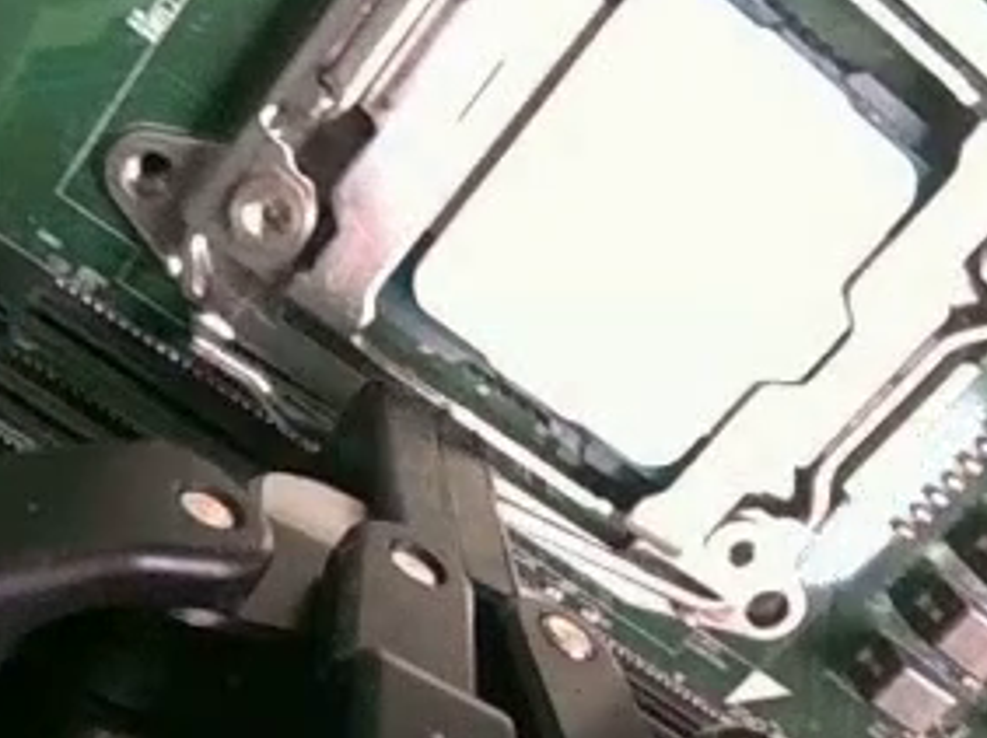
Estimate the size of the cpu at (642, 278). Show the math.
Physical size ≈ 4.4 cm
Endpoints: (545, 404), (809, 65)
Apparent size = √((809 - 545)² + (404 - 65)²) = 430 px
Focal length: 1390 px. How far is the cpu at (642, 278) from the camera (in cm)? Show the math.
Depth = focal length × physical size / apparent size = 1390 × 4.4 / 430 = 14.2 cm
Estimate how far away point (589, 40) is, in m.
0.14
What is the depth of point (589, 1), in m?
0.14
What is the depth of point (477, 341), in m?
0.15
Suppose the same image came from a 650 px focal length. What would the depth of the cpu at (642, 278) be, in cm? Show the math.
Depth = focal length × physical size / apparent size = 650 × 4.4 / 430 = 6.7 cm
